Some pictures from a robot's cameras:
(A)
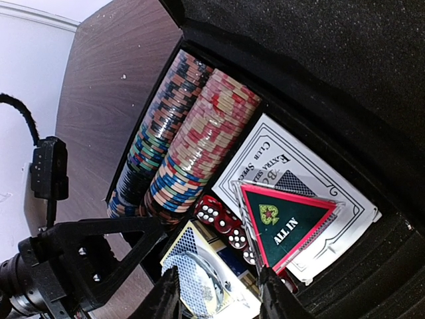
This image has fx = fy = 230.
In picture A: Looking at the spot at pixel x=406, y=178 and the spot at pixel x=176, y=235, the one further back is the spot at pixel x=176, y=235.
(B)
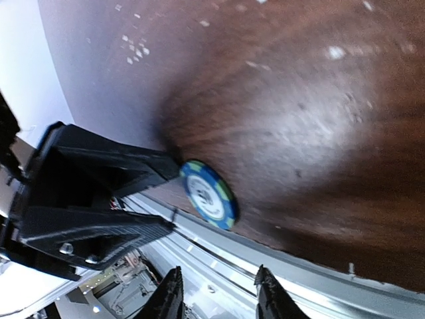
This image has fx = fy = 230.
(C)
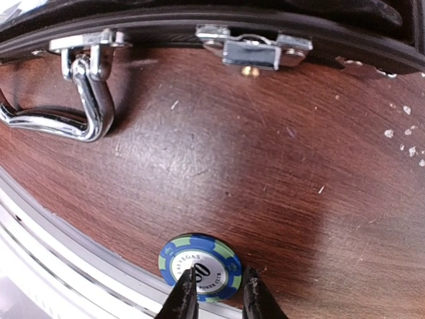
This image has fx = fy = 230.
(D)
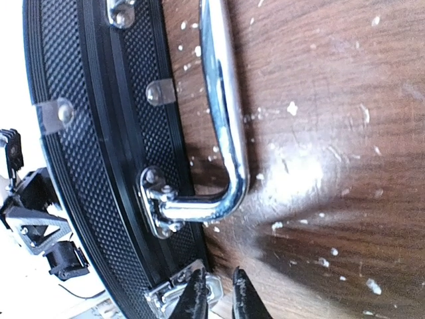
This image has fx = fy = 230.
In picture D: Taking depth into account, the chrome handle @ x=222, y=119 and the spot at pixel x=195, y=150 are 4 cm apart.
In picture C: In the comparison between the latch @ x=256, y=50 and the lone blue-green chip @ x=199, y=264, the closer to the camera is the latch.
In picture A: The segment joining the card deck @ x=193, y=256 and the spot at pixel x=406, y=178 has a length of 15 cm.
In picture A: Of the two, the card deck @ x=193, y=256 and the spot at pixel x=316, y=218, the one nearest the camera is the spot at pixel x=316, y=218.
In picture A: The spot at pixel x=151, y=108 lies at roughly 17 cm from the camera.
